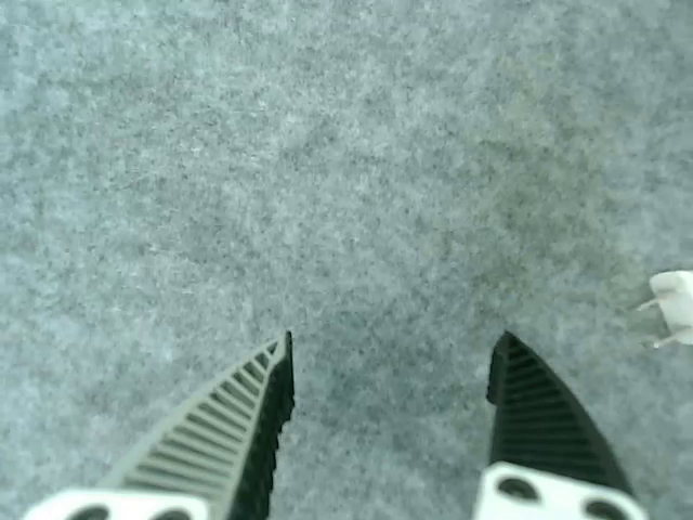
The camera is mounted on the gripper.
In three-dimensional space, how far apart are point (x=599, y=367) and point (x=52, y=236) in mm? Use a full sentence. The actual distance between point (x=599, y=367) and point (x=52, y=236) is close to 177 mm.
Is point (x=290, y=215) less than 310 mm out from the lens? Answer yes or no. yes
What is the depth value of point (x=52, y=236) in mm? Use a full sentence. Measured from the camera, point (x=52, y=236) is 148 mm away.
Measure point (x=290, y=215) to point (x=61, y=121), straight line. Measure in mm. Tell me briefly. Straight-line distance, point (x=290, y=215) to point (x=61, y=121): 75 mm.
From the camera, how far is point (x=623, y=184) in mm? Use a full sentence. Along the camera's viewing axis, point (x=623, y=184) is 167 mm out.
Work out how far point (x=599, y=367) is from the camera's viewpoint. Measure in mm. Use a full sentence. The photo places point (x=599, y=367) at a depth of 160 mm.
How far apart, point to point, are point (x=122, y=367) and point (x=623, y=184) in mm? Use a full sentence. The distance of point (x=122, y=367) from point (x=623, y=184) is about 172 mm.
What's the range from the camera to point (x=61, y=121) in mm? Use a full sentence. By my estimate, point (x=61, y=121) is 150 mm from the camera.
